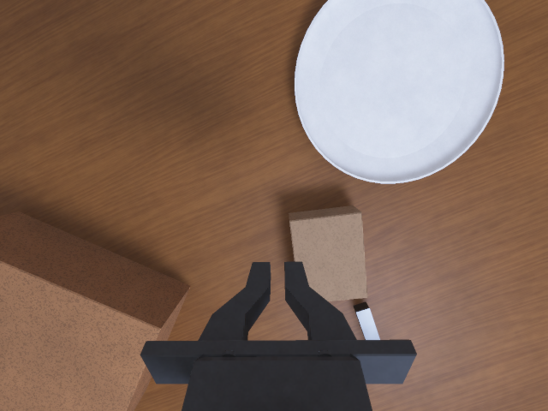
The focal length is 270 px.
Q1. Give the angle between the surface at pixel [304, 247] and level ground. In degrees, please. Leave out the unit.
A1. 0

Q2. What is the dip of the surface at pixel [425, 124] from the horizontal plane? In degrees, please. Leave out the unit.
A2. 0

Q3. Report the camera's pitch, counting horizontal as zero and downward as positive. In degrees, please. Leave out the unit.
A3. 79

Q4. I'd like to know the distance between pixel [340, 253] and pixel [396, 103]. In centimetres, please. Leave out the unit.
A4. 13.1

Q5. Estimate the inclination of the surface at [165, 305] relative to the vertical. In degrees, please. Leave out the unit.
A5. 0

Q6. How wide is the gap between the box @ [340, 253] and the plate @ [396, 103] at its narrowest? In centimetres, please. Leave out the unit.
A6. 2.4

